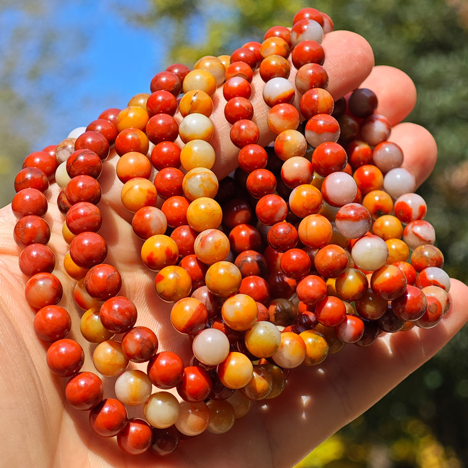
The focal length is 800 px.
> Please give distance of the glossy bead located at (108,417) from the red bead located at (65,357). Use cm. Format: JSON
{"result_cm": 1.6}
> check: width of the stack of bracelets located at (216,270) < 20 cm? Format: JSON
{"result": true}
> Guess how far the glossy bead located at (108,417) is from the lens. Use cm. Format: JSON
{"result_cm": 17.0}
